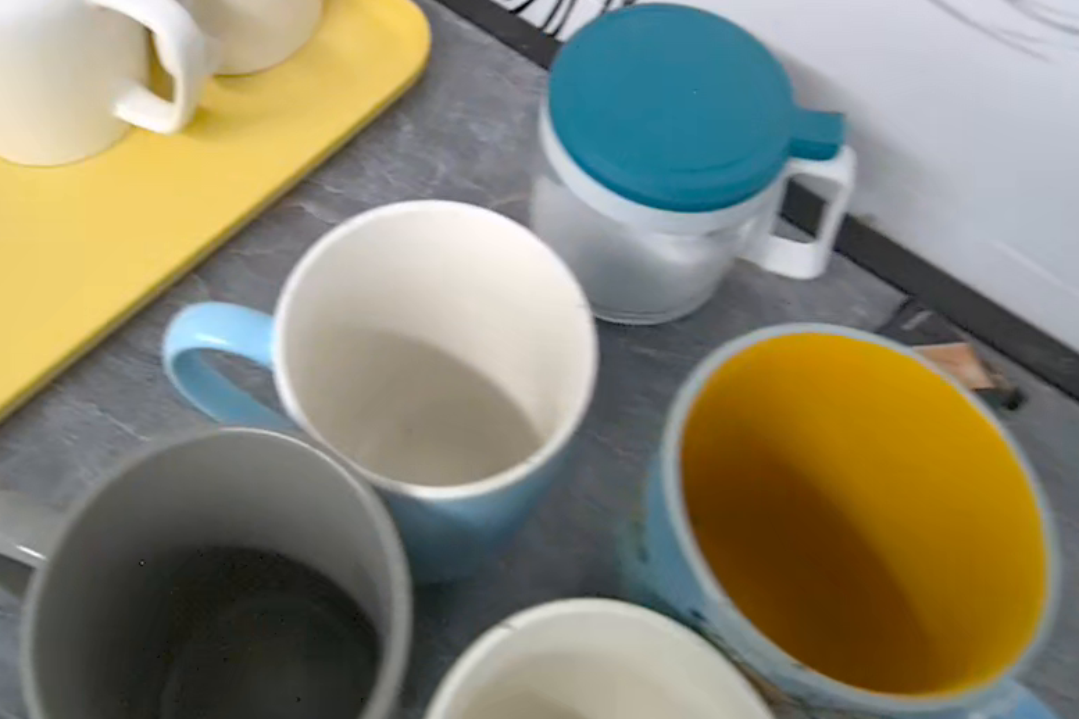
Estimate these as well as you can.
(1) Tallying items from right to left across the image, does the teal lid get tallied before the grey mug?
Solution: Yes
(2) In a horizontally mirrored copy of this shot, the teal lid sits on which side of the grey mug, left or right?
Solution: Left
